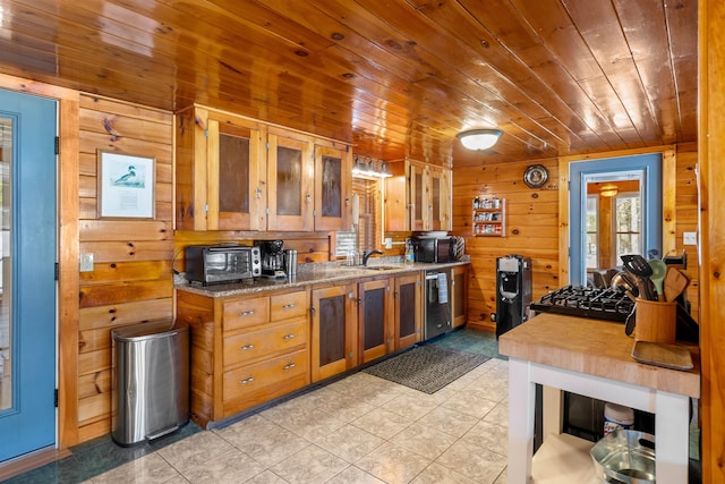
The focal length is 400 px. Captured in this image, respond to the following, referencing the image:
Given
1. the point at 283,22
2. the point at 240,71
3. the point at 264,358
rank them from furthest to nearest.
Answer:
1. the point at 264,358
2. the point at 240,71
3. the point at 283,22

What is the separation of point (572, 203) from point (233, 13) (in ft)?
13.4

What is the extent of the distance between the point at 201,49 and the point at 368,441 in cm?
235

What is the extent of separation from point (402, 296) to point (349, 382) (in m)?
1.10

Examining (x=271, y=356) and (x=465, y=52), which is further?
(x=271, y=356)

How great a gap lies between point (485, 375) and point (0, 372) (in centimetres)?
341

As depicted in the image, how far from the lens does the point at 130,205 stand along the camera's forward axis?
269 centimetres

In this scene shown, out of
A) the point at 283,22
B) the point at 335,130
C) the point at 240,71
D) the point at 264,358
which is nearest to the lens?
the point at 283,22

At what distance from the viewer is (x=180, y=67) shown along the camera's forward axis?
2.12m

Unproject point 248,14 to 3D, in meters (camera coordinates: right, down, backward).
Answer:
(-0.46, -0.91, -1.61)

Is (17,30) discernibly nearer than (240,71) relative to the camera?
Yes

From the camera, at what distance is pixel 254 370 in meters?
2.76

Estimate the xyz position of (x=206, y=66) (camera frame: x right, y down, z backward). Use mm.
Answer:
(-818, -922, -2107)

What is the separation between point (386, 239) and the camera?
4.85 m

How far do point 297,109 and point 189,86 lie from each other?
715mm

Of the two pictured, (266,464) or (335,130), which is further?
(335,130)

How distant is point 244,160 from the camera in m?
2.98

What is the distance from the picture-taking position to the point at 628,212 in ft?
19.0

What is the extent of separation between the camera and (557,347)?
3.96 feet

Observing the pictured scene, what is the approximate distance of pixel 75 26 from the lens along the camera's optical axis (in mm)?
1682

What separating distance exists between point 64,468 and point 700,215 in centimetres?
306

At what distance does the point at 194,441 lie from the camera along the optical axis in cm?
246

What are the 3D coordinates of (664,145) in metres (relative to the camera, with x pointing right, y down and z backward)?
(2.90, -0.93, -3.86)
